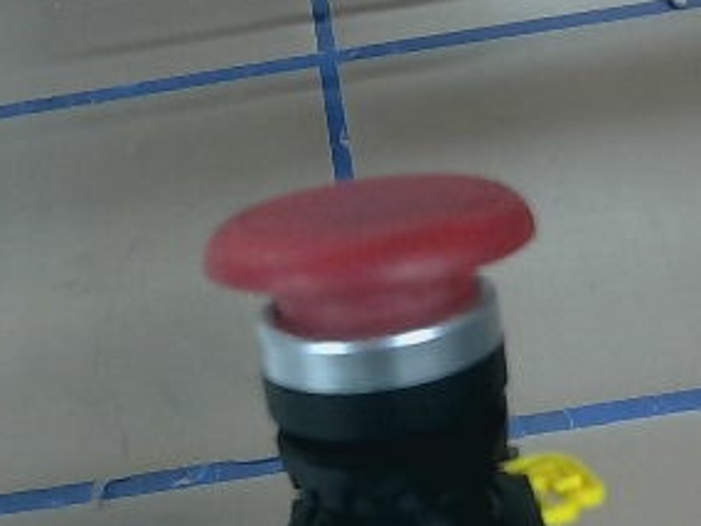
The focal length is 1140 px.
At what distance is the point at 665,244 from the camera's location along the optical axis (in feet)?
1.84

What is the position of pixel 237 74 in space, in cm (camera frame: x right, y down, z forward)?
(-6.4, -10.7, 64.8)

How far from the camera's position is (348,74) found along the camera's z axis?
63.9cm

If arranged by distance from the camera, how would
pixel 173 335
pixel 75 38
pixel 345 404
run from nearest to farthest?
pixel 345 404, pixel 173 335, pixel 75 38

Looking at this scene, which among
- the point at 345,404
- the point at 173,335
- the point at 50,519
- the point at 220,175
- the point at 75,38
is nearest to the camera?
the point at 345,404

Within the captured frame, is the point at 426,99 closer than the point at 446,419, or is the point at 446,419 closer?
the point at 446,419

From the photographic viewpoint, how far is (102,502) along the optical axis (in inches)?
20.31

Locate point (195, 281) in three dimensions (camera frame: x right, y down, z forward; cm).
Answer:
(-7.8, 0.9, 57.5)

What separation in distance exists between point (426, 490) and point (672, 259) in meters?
0.45

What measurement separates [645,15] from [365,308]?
0.56m

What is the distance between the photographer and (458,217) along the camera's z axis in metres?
0.13

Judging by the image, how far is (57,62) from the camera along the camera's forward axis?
66.5 cm

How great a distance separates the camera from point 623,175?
0.58 metres

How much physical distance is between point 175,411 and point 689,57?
334 mm

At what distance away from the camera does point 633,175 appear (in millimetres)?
585

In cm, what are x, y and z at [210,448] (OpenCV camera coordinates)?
(-6.5, 8.6, 52.5)

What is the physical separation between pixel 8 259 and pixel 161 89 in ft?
0.43

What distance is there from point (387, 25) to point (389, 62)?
1.11 inches

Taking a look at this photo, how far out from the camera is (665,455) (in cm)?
50.4

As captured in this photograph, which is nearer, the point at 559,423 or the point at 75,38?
the point at 559,423

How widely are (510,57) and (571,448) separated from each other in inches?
9.19

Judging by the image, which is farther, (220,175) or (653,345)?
(220,175)

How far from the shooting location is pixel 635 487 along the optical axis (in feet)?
1.63
